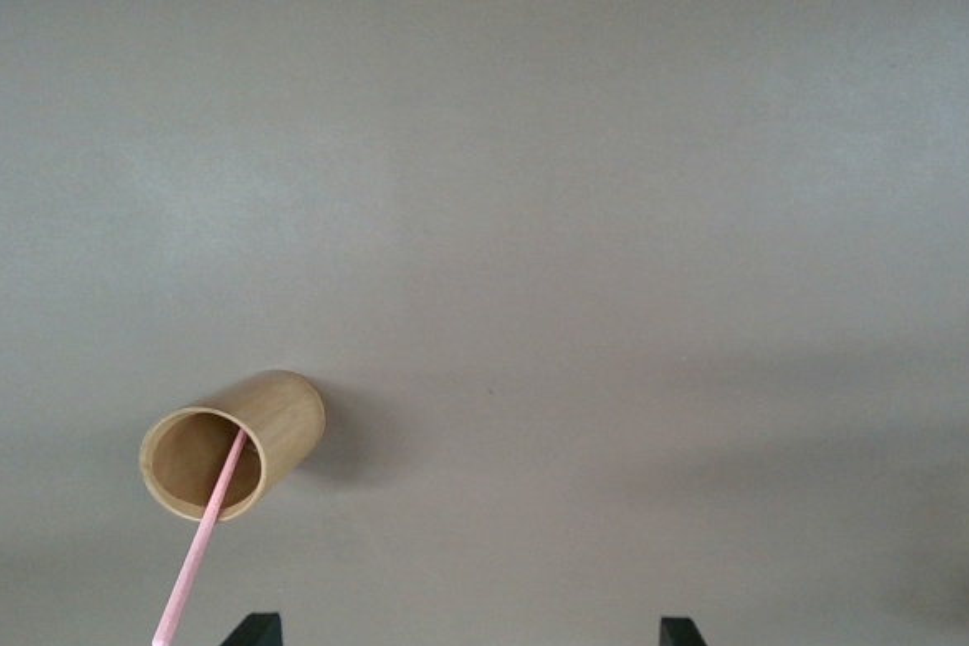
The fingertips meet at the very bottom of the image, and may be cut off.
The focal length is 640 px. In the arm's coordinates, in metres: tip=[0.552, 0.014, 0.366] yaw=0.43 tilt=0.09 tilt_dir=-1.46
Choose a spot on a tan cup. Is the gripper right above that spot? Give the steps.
Tan cup: pixel (278, 408)
Where the gripper would land: (514, 384)
Offset right in the image ≈ -0.168 m
Offset up in the image ≈ -0.004 m
Image right, in the arm's axes = (cos(yaw), sin(yaw)) = (cos(0.43), sin(0.43)) = (0.909, 0.417)
Image up, in the arm's axes = (-sin(yaw), cos(yaw)) = (-0.417, 0.909)
Move = offset right × image right + offset up × image up = -0.168 × (0.909, 0.417) + (-0.004) × (-0.417, 0.909) = (-0.151, -0.074) m
Goal = tip + move = (0.552, 0.014) + (-0.151, -0.074) = (0.401, -0.060) m
Length of the move = √((-0.151)² + (-0.074)²) = 0.168 m
Lined up (within 0.02 m)? 0.168 ≥ 0.02, so no
